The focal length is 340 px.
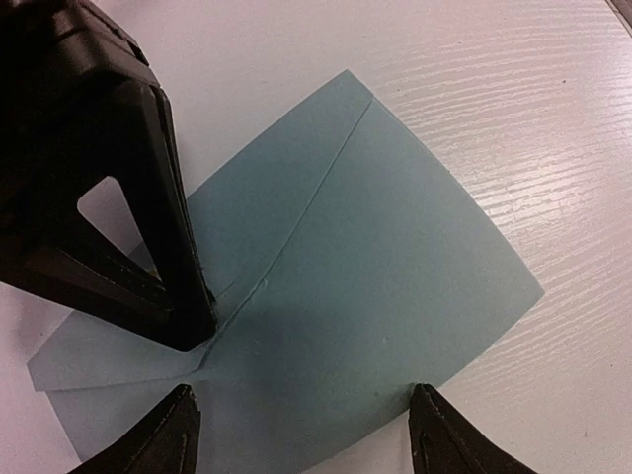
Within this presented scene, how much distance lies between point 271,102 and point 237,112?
0.01 meters

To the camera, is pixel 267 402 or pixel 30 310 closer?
pixel 267 402

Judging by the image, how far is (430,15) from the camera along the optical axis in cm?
12.0

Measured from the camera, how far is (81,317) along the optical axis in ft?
0.43

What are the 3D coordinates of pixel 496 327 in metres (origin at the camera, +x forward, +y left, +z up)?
(0.097, -0.063, -0.032)

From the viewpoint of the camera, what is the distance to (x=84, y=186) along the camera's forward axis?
6.2cm

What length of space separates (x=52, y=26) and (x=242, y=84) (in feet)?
0.33

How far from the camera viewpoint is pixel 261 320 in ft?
0.37

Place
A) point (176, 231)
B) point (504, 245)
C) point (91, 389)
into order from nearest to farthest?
point (176, 231)
point (504, 245)
point (91, 389)

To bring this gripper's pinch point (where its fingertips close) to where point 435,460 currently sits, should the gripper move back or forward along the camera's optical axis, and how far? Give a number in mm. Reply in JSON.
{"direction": "back", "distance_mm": 21}

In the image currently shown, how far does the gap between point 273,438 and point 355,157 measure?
106 mm

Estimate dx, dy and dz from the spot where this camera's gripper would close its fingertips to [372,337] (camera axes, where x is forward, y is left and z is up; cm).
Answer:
(1.2, -2.2, 1.8)

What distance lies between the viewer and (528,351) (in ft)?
0.30

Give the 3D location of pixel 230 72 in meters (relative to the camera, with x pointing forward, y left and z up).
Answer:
(0.135, 0.034, 0.070)

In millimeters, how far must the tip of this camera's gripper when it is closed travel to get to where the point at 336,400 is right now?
16

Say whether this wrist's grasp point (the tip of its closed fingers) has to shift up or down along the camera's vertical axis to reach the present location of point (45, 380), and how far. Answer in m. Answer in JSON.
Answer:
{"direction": "down", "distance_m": 0.029}

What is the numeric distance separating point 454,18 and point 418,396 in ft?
0.49

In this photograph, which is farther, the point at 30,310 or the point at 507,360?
the point at 30,310

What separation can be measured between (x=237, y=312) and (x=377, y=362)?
0.05 meters

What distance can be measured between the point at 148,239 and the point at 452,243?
92 mm

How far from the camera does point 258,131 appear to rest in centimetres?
12.7

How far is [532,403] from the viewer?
89 millimetres

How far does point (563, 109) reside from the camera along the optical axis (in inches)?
4.01

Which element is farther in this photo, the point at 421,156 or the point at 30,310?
the point at 30,310

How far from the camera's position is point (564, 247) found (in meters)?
0.10

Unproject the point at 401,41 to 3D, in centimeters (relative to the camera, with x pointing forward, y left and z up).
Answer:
(12.1, -3.9, 7.9)

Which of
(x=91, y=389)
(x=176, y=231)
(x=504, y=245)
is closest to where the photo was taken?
(x=176, y=231)
